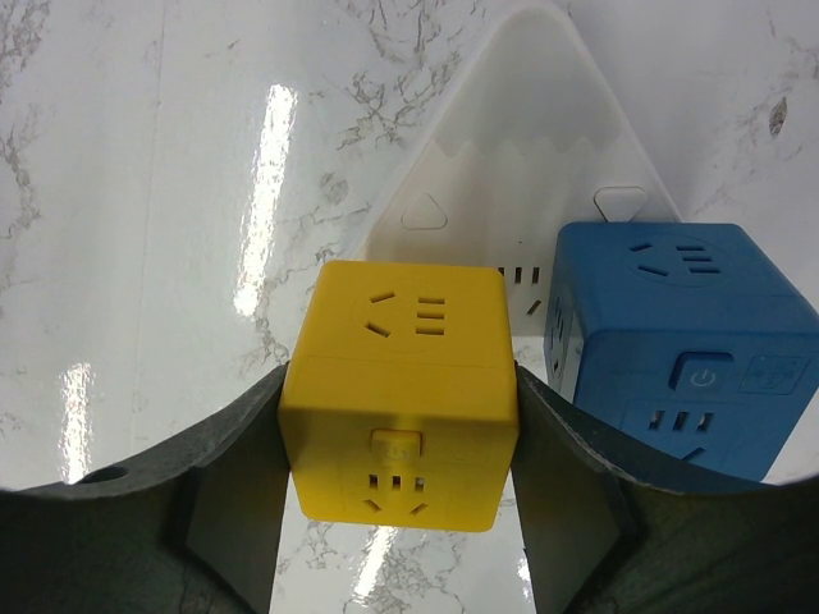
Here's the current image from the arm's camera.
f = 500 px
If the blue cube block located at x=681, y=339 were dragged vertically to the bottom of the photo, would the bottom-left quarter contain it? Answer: no
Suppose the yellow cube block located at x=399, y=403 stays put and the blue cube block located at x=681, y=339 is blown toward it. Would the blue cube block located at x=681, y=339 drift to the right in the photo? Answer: no
